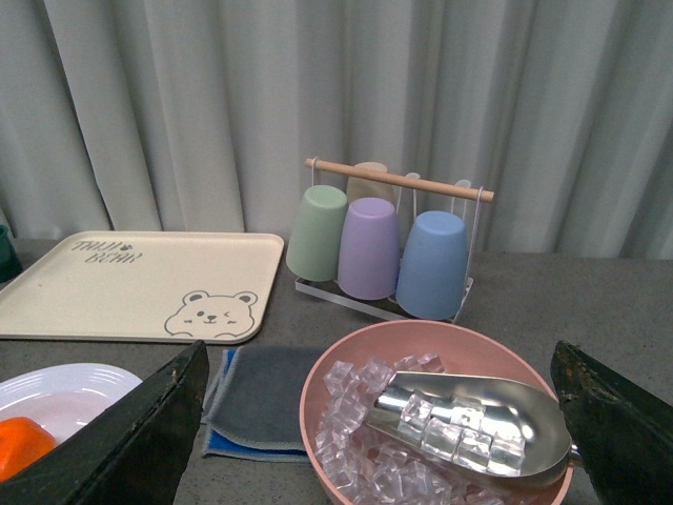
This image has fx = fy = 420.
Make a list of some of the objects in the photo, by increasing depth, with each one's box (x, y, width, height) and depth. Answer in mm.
1. clear ice cube: [487, 437, 39, 40], 295 mm
2. clear ice cube: [453, 428, 39, 44], 299 mm
3. clear ice cube: [421, 418, 43, 43], 311 mm
4. clear ice cube: [450, 397, 36, 33], 323 mm
5. clear ice cube: [397, 391, 35, 50], 327 mm
6. clear ice cube: [323, 360, 30, 36], 365 mm
7. clear ice cube: [419, 352, 27, 21], 390 mm
8. pink bowl: [300, 320, 272, 185], 393 mm
9. clear ice cube: [394, 355, 28, 16], 395 mm
10. white plate: [0, 363, 142, 81], 422 mm
11. dark gray cloth: [203, 346, 122, 115], 426 mm
12. plastic cup: [395, 210, 73, 110], 456 mm
13. plastic cup: [338, 197, 62, 103], 479 mm
14. plastic cup: [286, 185, 61, 97], 516 mm
15. cup drying rack: [294, 157, 200, 167], 553 mm
16. plastic cup: [346, 162, 48, 42], 579 mm
17. beige bear tray: [0, 231, 284, 113], 620 mm
18. plastic cup: [0, 225, 23, 57], 649 mm

